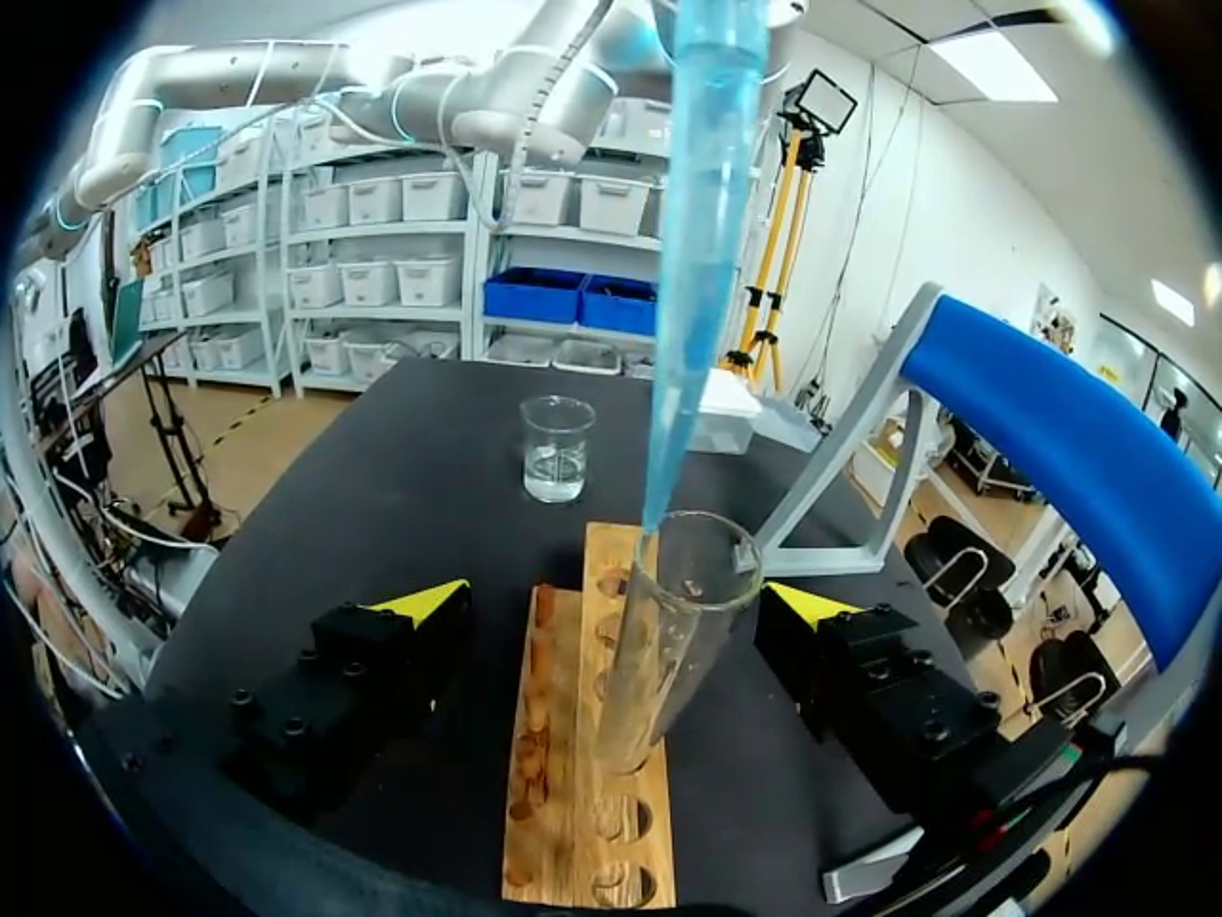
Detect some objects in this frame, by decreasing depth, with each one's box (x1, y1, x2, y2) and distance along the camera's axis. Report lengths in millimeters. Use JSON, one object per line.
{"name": "white storage bin", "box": [552, 338, 622, 376], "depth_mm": 2042}
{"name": "white storage bin", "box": [487, 334, 558, 369], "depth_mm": 2012}
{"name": "yellow tripod", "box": [722, 130, 823, 392], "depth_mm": 1931}
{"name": "white storage bin", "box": [304, 331, 349, 376], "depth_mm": 1755}
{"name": "white storage bin", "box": [393, 256, 462, 308], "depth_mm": 1609}
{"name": "blue storage bin", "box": [579, 275, 657, 336], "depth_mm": 1594}
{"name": "blue storage bin", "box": [485, 267, 584, 325], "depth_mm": 1571}
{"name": "white storage bin", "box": [340, 262, 395, 308], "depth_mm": 1555}
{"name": "white storage bin", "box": [403, 172, 466, 222], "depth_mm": 1395}
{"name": "white storage bin", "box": [348, 178, 403, 225], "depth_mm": 1382}
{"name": "white storage bin", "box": [579, 176, 651, 237], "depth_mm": 1378}
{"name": "white storage bin", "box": [514, 170, 573, 225], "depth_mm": 1358}
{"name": "white storage bin", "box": [304, 185, 349, 229], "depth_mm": 1337}
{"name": "glass beaker", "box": [521, 395, 596, 504], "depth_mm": 373}

